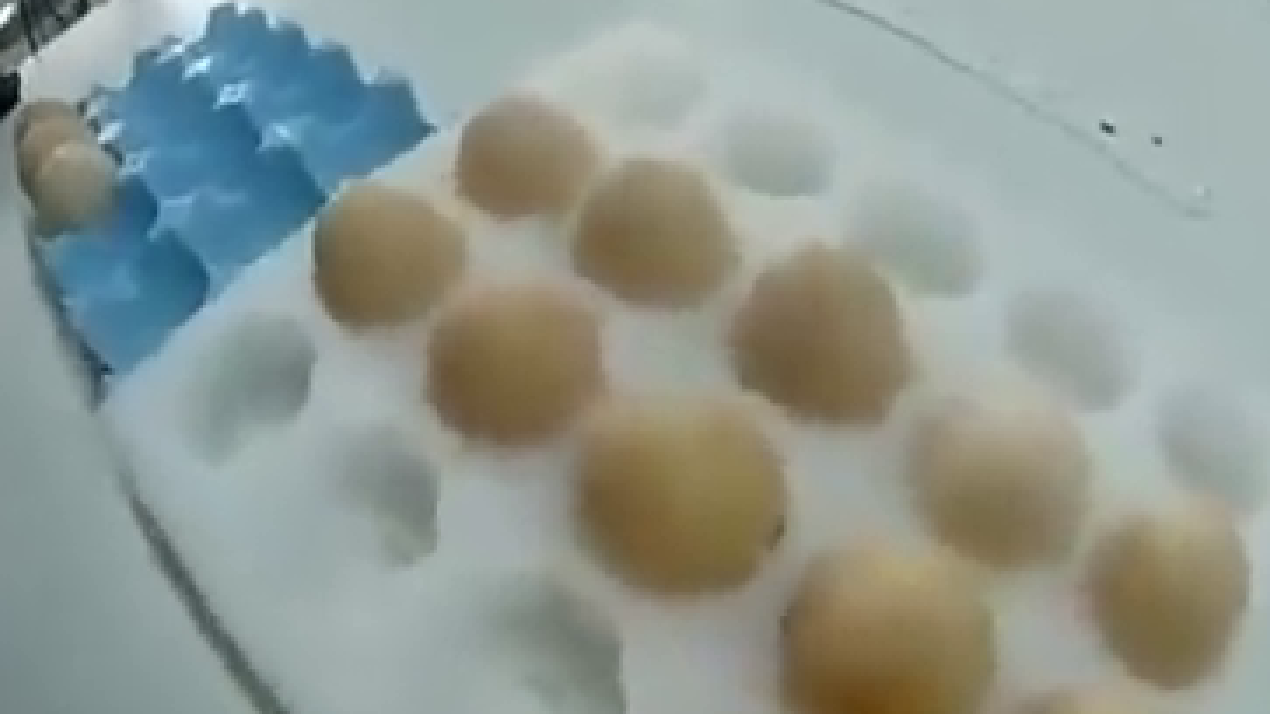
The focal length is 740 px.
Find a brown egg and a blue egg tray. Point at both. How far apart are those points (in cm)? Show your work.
Brown egg: at (890, 628), depth ≈ 13.0 cm
Blue egg tray: at (236, 127), depth ≈ 21.0 cm
Offset in the image plane ≈ 26.6 cm
Depth offset = 21.0 - 13.0 = 8.0 cm
Total distance = √(offset in the image plane² + depth offset²) = √(26.6² + 8.0²) = 27.8 cm
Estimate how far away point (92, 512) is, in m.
0.17
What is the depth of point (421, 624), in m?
0.14
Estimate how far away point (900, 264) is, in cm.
19.6
